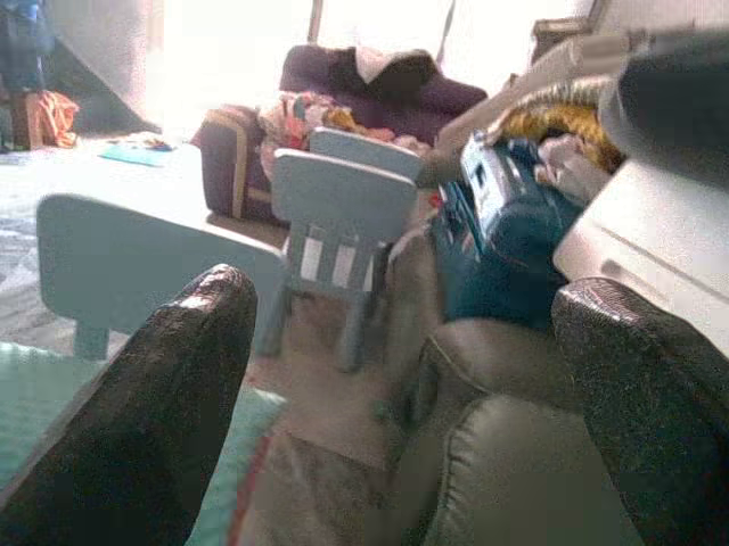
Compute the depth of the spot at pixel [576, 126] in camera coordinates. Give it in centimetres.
Roughly 101.5 centimetres from the viewpoint.
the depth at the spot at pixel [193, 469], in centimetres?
It's 7.2 centimetres away.
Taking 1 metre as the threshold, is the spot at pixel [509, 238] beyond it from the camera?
no
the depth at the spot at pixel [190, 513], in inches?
I'd say 2.9 inches.
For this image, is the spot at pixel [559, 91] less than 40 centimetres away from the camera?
no
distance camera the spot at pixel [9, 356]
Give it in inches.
It's about 26.0 inches away.
